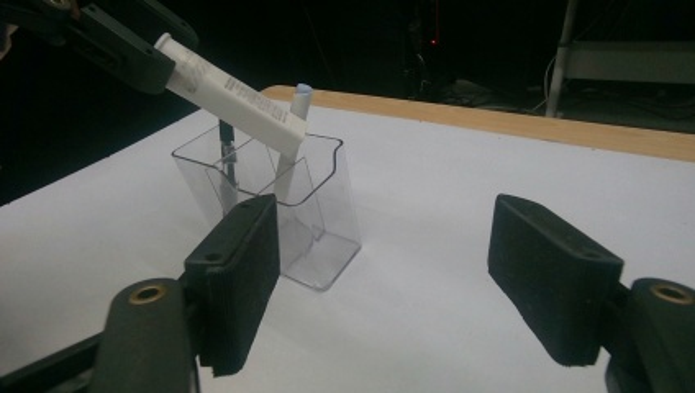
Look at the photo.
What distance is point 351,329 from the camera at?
0.243m
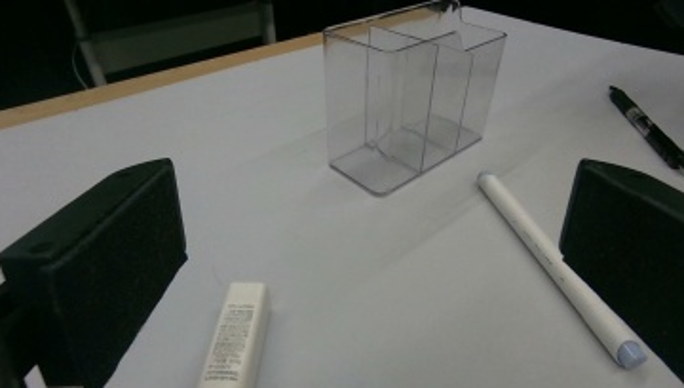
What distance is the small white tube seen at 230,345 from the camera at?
0.176m
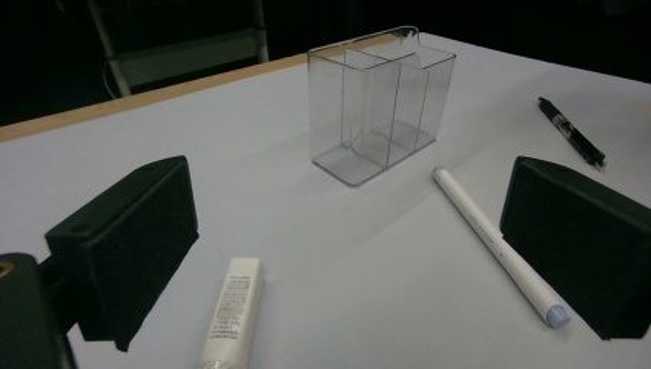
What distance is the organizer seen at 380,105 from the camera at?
0.253m
